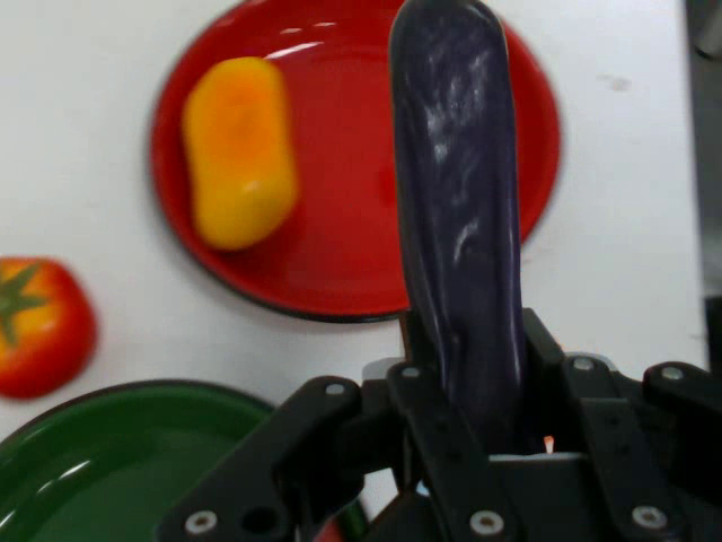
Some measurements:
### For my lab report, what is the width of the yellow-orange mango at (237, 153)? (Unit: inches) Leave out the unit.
2.5

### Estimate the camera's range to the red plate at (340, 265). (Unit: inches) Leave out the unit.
15.9

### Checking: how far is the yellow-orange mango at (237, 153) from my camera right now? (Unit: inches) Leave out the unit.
15.1

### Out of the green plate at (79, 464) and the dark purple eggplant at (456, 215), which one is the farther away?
green plate

